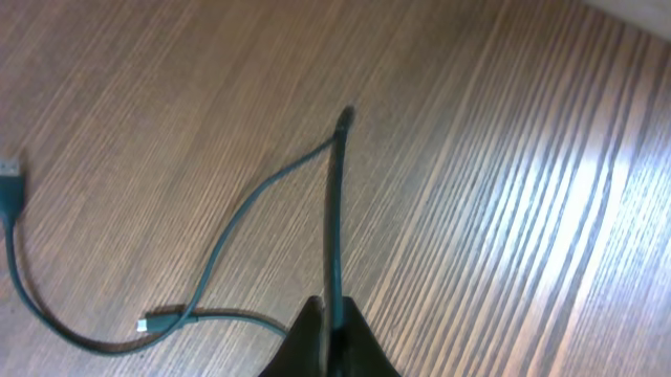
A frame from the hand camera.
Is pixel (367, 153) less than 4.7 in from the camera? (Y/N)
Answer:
N.
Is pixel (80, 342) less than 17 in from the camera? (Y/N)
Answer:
Y.
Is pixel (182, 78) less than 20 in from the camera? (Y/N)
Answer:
Y.
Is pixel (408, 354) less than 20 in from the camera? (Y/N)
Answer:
Y.
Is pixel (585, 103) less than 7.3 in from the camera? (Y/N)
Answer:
N.
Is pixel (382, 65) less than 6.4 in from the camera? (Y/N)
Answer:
N.
